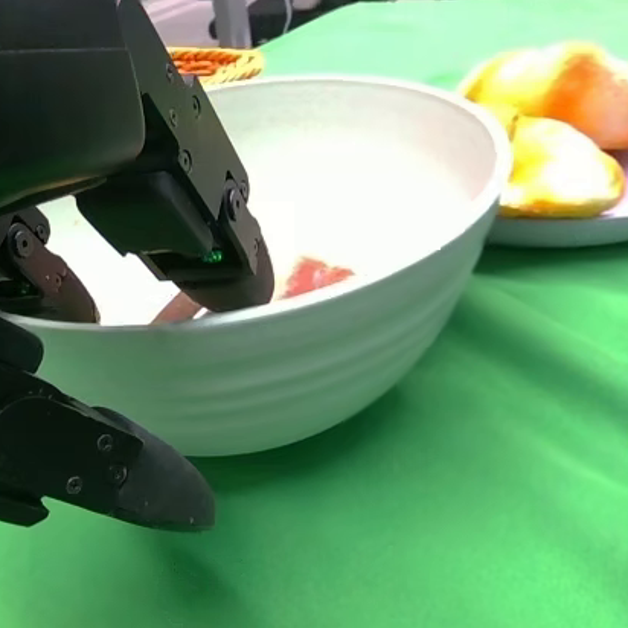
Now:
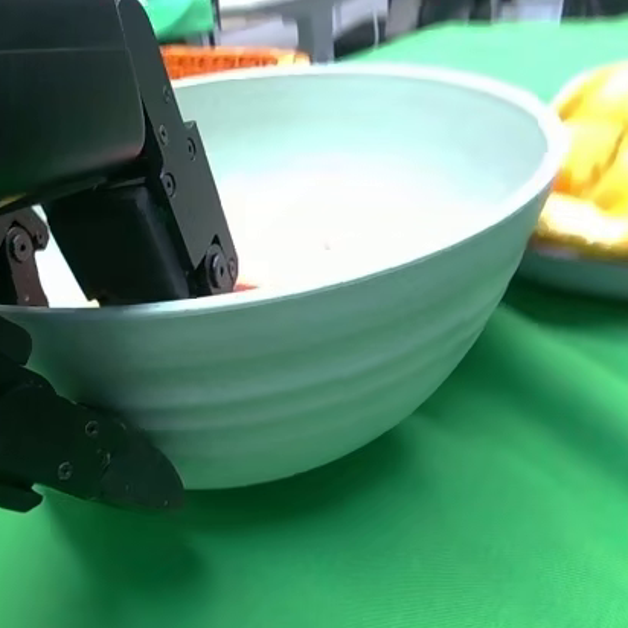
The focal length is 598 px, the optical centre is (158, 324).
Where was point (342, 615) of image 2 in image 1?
[355, 502]
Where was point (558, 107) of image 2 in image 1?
[464, 91]
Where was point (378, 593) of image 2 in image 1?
[379, 484]
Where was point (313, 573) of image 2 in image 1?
[328, 477]
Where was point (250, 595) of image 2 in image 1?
[284, 499]
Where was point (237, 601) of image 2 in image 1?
[275, 505]
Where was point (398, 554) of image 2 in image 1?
[389, 455]
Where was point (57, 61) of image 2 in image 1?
on the gripper
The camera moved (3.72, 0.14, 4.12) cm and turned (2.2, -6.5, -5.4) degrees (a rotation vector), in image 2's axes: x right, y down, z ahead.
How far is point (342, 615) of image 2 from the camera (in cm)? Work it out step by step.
In image 1: (355, 502)
Lens distortion: small
Without the rotation = (355, 502) rotated by (-2.2, 6.5, 5.4) degrees = (416, 558)
Parallax in x = 416 - 342 = 74 px
Pixels from centre = 416 - 158 = 258 px
Depth = (focal length × move right - pixels from centre × move ahead) / parallax = (598 × 3.72 - 258 × 4.12) / 74 = (2224.56 - 1062.96) / 74 = 1161.6 / 74 = 15.7 cm
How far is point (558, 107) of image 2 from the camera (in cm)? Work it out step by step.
In image 1: (464, 91)
Lens distortion: too large to triangulate
Depth by eye ≈ 27.9 cm
